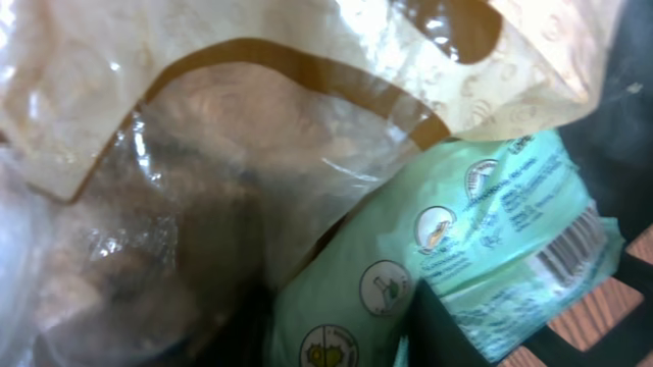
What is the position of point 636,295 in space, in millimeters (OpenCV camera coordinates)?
(94, 34, 100)

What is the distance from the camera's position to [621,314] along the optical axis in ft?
0.324

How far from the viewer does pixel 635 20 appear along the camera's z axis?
105 mm

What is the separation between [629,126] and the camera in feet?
0.378

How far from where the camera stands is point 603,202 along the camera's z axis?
4.67 inches

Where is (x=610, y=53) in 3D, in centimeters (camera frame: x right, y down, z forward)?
(9.4, -4.3, 10.9)

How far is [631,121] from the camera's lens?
115 millimetres

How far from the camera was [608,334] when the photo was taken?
0.097 meters

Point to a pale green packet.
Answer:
[480,234]

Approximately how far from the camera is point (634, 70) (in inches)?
4.36

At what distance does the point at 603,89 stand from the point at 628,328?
7.7 cm

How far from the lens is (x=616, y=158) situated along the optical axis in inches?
4.60
